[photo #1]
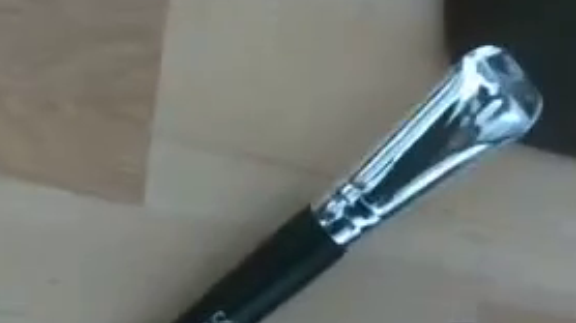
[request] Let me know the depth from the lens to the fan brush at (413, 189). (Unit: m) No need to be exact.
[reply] 0.12
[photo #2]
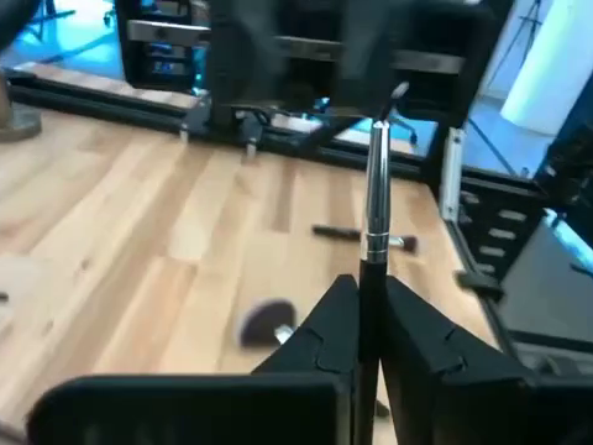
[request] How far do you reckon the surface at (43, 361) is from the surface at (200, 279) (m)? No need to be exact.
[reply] 0.14
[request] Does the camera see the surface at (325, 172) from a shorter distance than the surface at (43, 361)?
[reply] no
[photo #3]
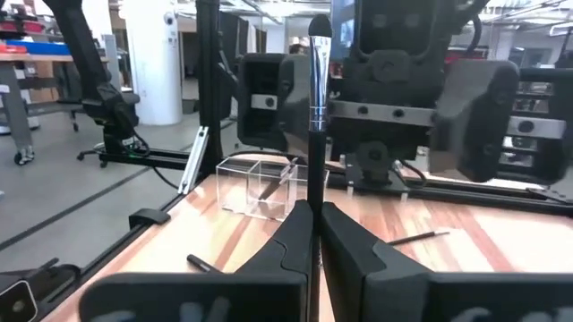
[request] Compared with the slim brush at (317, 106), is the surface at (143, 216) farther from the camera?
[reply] yes
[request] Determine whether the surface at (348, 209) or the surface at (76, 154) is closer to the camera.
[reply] surface at (348, 209)
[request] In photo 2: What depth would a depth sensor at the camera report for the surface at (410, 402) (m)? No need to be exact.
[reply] 0.07
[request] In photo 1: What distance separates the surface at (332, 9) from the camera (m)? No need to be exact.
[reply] 0.13
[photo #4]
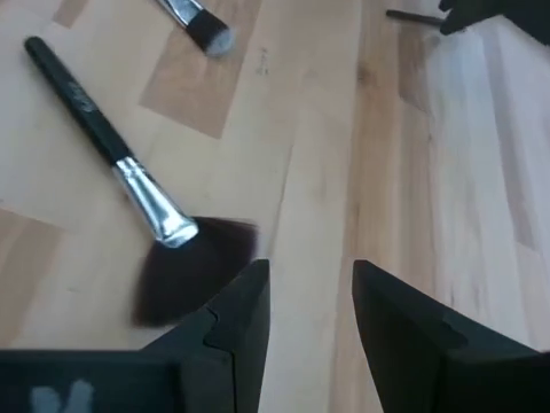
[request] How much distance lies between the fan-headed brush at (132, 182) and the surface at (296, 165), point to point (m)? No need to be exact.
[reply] 0.10
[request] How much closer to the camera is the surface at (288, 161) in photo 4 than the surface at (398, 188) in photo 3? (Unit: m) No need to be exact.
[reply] 0.35
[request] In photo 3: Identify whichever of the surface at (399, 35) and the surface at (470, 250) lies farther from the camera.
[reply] surface at (470, 250)
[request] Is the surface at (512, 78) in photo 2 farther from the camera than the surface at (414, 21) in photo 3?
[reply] yes
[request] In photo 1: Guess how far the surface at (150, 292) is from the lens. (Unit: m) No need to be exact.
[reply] 0.14
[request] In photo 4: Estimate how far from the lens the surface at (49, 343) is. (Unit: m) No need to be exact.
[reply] 0.14
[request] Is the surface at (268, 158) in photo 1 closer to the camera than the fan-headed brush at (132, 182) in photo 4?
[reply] yes
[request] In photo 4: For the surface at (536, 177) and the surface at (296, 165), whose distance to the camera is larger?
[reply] surface at (536, 177)
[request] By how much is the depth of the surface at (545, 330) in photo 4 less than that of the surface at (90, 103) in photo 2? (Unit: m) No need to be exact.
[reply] 0.39
